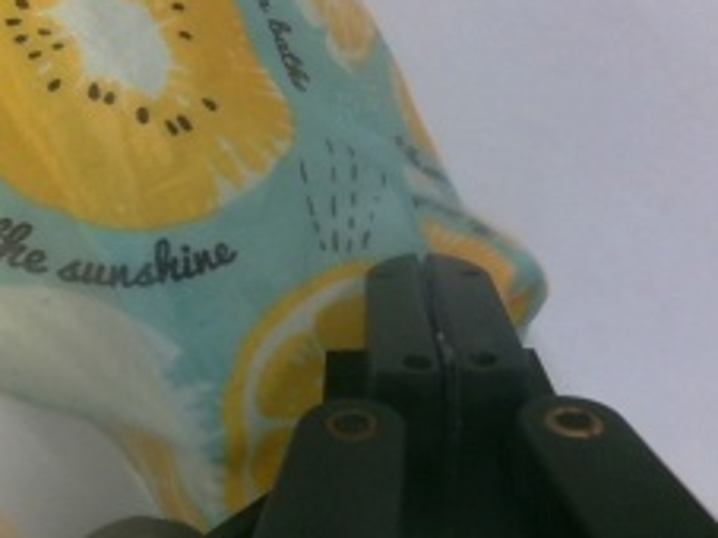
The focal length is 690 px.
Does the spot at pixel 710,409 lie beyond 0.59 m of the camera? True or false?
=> False.
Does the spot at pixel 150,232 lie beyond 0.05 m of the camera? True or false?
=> True.
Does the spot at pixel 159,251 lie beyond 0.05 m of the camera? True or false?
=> True.
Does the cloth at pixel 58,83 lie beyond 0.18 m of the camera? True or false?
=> False.
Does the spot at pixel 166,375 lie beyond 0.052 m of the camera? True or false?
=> True.
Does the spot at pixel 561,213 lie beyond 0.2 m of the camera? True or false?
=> True.
